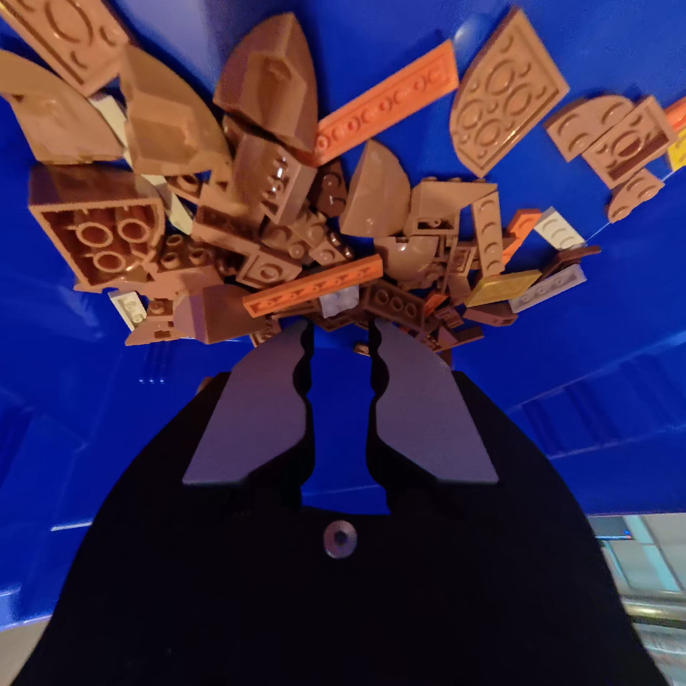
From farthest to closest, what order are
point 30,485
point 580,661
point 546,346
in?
point 546,346, point 30,485, point 580,661

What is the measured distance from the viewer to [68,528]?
9.0 centimetres

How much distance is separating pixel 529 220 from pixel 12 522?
18.6 cm

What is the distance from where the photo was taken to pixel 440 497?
0.063 m

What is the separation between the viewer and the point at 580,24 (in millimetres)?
62

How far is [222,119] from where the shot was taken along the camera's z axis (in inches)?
2.72

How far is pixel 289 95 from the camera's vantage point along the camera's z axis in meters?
0.061

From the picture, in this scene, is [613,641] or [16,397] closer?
[613,641]

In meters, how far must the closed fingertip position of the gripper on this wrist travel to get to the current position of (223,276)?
0.067

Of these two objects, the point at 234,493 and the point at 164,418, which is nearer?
the point at 234,493

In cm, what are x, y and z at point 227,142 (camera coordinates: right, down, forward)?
(-2.6, -4.5, 6.5)

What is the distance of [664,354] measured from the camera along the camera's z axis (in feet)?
0.329

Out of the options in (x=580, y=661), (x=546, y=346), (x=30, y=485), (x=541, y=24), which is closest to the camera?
(x=580, y=661)

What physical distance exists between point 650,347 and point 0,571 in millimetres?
213

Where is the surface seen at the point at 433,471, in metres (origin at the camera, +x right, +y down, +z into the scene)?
(0.020, 0.029, 0.064)

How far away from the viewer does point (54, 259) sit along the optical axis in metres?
0.080

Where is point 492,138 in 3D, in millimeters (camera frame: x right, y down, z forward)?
(40, -55, 77)

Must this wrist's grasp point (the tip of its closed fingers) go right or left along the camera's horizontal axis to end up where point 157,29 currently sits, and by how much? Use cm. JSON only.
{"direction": "left", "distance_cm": 3.5}

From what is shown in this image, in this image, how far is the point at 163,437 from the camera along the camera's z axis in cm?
7.2

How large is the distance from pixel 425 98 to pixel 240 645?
10.8 centimetres

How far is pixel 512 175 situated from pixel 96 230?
0.118m

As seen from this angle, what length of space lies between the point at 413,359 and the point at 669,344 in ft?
0.290

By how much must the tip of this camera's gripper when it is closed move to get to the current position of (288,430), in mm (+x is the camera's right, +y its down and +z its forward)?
(-13, 32, -70)

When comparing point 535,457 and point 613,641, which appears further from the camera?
point 535,457

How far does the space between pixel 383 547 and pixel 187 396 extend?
0.100 meters

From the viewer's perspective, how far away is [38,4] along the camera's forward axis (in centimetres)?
4.7

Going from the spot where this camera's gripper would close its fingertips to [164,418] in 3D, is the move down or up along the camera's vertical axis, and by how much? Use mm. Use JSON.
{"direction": "down", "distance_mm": 38}
